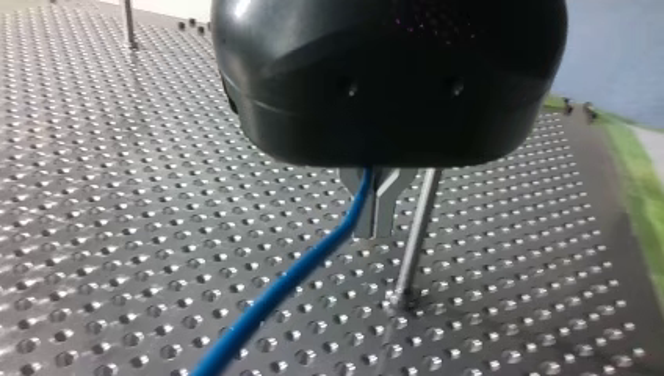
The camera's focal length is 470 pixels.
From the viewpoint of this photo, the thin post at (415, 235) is 247 mm away.
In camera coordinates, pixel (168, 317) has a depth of 242 mm.
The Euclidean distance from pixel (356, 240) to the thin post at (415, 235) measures 75 mm.
